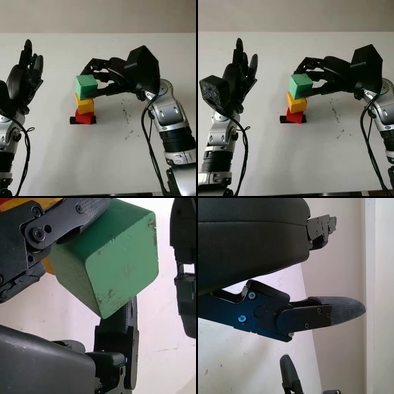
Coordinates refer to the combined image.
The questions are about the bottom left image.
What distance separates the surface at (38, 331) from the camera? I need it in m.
0.328 meters

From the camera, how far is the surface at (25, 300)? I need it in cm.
29.7 centimeters

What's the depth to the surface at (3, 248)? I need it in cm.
8.2 centimeters

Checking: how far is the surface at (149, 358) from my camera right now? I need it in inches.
22.4 inches

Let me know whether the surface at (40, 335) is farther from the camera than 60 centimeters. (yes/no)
no

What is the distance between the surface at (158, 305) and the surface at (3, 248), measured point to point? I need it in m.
0.460 meters

